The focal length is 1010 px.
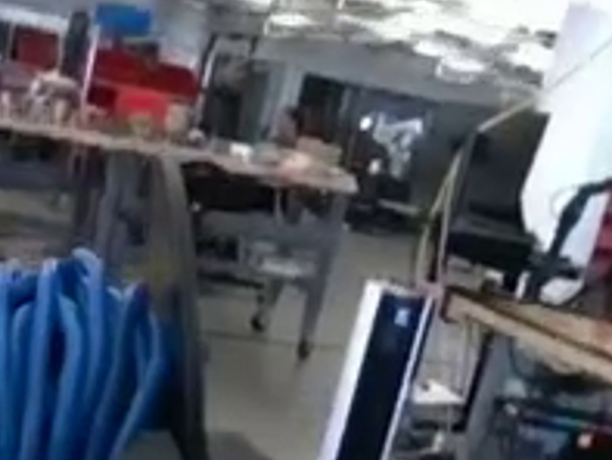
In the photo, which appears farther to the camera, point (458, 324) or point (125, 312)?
point (458, 324)

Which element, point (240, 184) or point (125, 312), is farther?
point (240, 184)

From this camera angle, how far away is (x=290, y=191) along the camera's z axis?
533.7 centimetres

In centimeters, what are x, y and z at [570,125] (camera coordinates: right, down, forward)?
(107.0, -42.7, 458.9)

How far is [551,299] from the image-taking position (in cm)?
410.9

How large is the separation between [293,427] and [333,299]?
1274 millimetres

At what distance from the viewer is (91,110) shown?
5140 mm

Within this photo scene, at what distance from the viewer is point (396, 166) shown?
559.4cm

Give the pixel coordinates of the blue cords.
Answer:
(4, 433)

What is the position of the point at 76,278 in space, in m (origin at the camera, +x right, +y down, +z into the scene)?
(-0.028, 0.006, 0.119)

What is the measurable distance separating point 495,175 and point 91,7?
90.43 inches

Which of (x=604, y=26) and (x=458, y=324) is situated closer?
(x=458, y=324)

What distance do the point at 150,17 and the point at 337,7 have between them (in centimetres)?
100.3

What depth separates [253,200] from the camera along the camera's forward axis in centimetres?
528.9

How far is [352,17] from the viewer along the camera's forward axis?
5.658 meters

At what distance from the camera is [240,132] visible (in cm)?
559.8

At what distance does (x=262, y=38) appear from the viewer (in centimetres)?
564.9

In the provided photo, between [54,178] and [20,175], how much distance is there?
0.176 metres
